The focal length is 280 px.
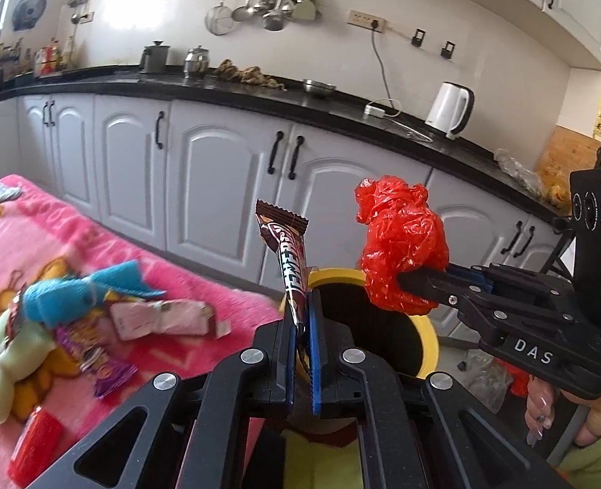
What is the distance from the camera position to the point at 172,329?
25.4cm

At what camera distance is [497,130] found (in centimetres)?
99.6

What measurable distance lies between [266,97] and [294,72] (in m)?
0.562

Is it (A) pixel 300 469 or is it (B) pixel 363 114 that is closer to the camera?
(A) pixel 300 469

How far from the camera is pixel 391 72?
3.259ft

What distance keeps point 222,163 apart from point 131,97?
0.423 metres

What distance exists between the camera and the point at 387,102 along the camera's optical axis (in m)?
1.063

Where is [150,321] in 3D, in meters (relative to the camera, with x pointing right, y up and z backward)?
(-0.151, -0.078, -0.244)

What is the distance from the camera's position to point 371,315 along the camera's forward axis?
53.7cm

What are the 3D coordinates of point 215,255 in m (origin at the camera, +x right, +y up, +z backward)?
(-0.312, -0.042, -0.988)

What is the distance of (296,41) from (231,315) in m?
1.195

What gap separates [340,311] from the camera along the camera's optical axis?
548 mm

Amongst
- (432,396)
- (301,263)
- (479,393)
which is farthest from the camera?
(479,393)

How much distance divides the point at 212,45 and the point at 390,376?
1473 millimetres

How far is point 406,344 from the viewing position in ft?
1.546

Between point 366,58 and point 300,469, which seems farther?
point 366,58

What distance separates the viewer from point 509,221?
68.3cm

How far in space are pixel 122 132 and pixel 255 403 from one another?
104.9cm

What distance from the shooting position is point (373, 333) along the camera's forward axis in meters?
0.547

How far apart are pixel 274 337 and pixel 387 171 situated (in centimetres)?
69.3

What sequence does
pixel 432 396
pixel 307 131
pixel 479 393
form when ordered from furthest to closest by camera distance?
pixel 479 393 > pixel 307 131 > pixel 432 396

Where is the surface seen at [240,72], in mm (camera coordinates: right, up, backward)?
(-251, 714, -980)

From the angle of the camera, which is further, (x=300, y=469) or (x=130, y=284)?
(x=130, y=284)
